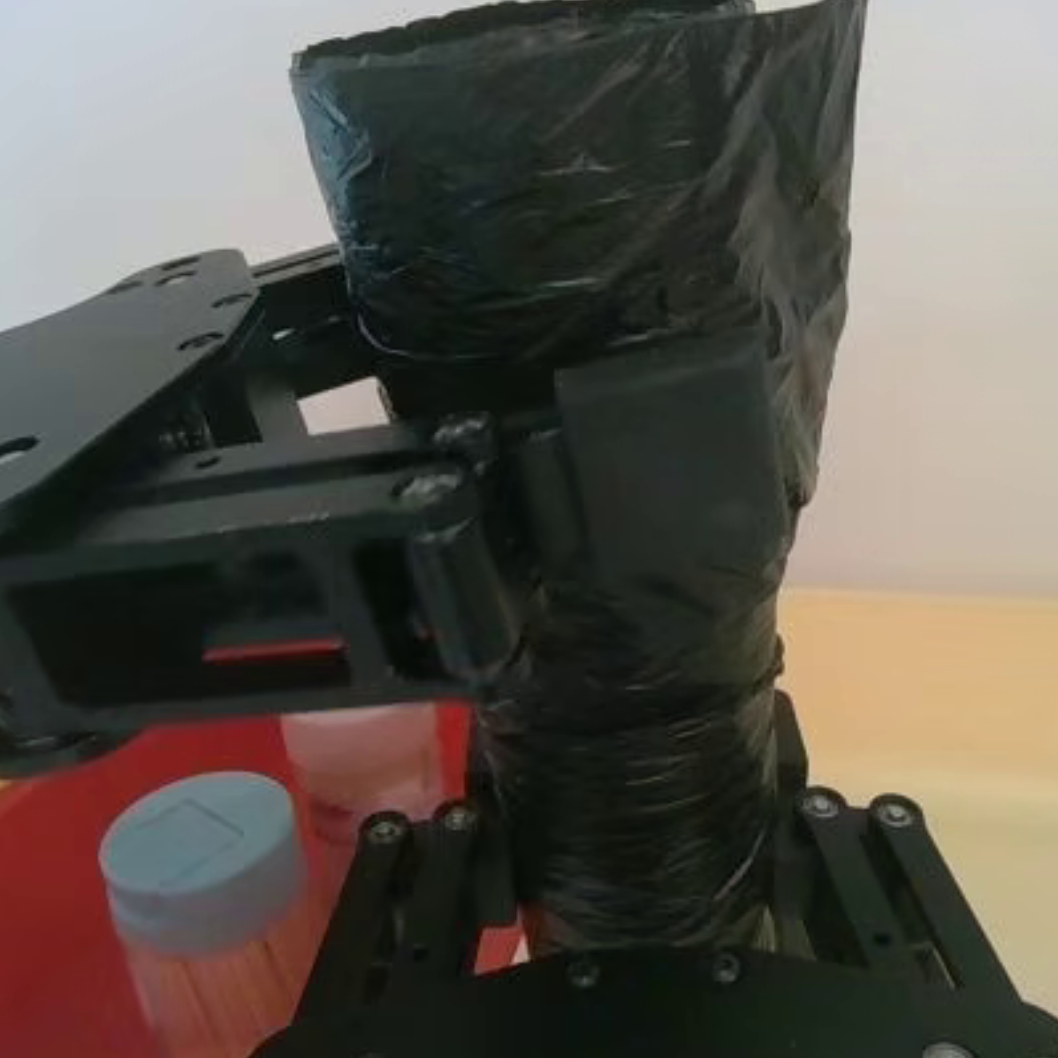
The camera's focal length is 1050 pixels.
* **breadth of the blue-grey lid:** 47 mm
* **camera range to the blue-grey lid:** 266 mm
